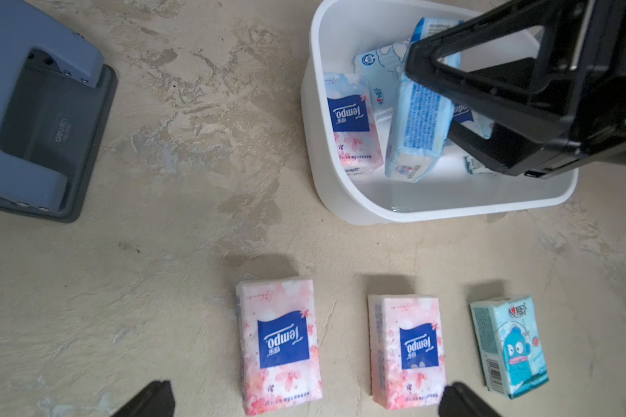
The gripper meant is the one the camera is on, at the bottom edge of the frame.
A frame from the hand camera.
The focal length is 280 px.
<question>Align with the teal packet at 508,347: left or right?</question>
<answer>For alignment with the teal packet at 508,347, the direction of travel is right.</answer>
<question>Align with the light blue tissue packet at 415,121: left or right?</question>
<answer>For alignment with the light blue tissue packet at 415,121, the direction of travel is right.</answer>
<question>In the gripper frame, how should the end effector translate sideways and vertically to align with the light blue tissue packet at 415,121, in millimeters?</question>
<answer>The in-plane displacement from the gripper axis to the light blue tissue packet at 415,121 amounts to 64 mm right and 68 mm up.</answer>
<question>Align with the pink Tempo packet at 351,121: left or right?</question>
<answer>For alignment with the pink Tempo packet at 351,121, the direction of travel is right.</answer>
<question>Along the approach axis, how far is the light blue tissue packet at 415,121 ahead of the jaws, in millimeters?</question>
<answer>The forward offset of the light blue tissue packet at 415,121 from the gripper's fingertips along the tool axis is 119 mm.</answer>
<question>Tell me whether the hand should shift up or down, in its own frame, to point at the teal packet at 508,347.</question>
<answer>For pointing at the teal packet at 508,347, the required vertical shift in the gripper's own frame is down.</answer>
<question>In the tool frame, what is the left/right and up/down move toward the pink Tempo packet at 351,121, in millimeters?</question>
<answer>The alignment correction needed for the pink Tempo packet at 351,121 in the gripper's frame is 33 mm right and 61 mm up.</answer>
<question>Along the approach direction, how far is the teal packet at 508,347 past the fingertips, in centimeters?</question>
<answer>Counting only the direction the gripper points, the teal packet at 508,347 is ahead of the jaw tips by 10.9 cm.</answer>
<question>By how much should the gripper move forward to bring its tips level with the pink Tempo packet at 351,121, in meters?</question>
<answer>Along the gripper's pointing direction, the pink Tempo packet at 351,121 lies ahead of the fingertips by 0.175 m.</answer>
